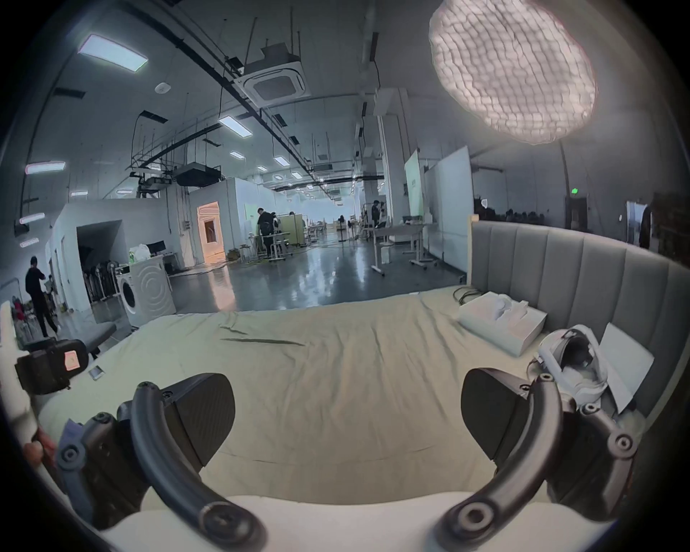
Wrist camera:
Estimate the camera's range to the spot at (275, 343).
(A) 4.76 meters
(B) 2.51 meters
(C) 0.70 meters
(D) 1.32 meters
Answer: (C)
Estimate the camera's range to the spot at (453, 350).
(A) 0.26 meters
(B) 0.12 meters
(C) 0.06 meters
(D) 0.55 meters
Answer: (D)
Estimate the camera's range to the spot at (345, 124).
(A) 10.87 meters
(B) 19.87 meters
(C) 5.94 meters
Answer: (C)
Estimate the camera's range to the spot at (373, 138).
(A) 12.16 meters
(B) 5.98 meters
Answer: (B)
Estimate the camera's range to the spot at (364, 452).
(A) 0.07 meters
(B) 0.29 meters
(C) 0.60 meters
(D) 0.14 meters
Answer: (B)
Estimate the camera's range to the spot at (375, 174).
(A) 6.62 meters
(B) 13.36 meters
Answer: (A)
